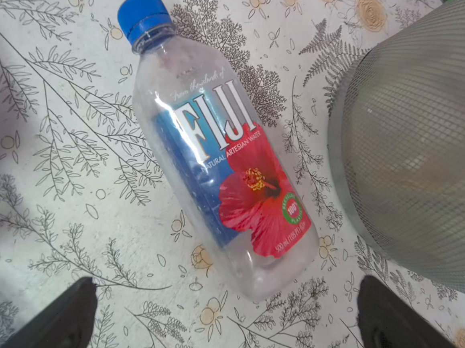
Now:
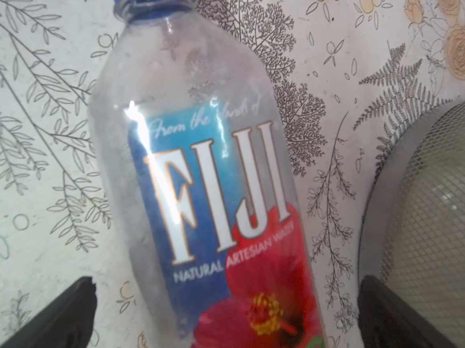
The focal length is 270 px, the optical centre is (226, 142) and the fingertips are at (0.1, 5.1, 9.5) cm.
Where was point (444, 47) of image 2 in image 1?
[356, 12]
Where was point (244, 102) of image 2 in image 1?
[215, 73]
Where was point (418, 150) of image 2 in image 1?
[350, 86]
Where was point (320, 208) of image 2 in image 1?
[294, 145]
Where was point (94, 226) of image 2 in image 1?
[145, 188]
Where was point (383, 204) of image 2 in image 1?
[337, 133]
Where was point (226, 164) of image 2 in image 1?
[213, 105]
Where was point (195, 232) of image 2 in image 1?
[206, 142]
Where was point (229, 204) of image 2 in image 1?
[220, 124]
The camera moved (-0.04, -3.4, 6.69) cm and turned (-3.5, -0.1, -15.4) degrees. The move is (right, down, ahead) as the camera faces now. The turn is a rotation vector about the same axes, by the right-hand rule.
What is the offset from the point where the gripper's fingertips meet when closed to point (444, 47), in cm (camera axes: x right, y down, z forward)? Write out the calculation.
Same point in image 1: (356, 12)
Lens distortion: small, but non-square pixels can throw off triangulation
Depth by eye ≈ 20.5 cm
Right of the camera ≈ 16.6 cm
Down from the camera ≈ -6.7 cm
Offset = (right, down, depth) − fingertips = (16.6, -6.7, 20.5) − (0.1, 5.1, 9.5) = (16.5, -11.8, 11.0) cm
Between the fingers? no
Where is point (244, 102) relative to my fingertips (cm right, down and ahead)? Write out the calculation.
Same point in image 1: (215, 73)
Lens distortion: small, but non-square pixels can throw off triangulation
Depth by eye ≈ 7.8 cm
Right of the camera = (x − centre x) × depth ÷ focal length = (244 − 226) × 7.8 ÷ 270 = 0.5 cm
Down from the camera = (y − centre y) × depth ÷ focal length = (102 − 142) × 7.8 ÷ 270 = -1.2 cm
Offset = (right, down, depth) − fingertips = (0.5, -1.2, 7.8) − (0.1, 5.1, 9.5) = (0.4, -6.3, -1.7) cm
Between the fingers? no
